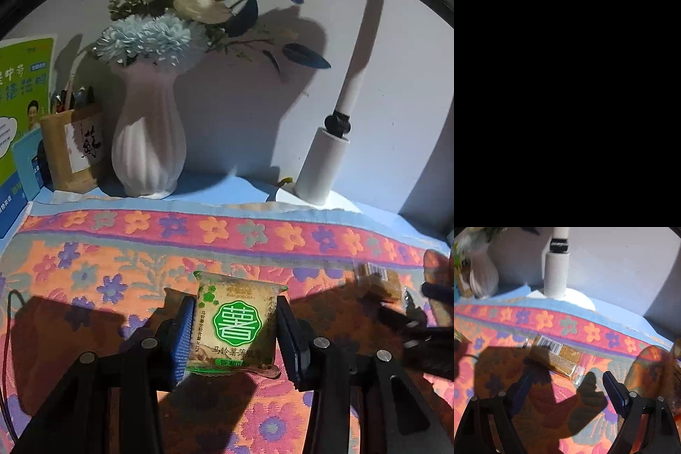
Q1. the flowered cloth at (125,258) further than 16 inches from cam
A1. No

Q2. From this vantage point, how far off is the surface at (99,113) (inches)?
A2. About 8.9 inches

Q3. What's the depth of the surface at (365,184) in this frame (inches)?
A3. About 13.1 inches

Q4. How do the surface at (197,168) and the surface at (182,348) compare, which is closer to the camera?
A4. The surface at (182,348)

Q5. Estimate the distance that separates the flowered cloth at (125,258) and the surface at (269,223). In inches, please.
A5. About 5.5 inches

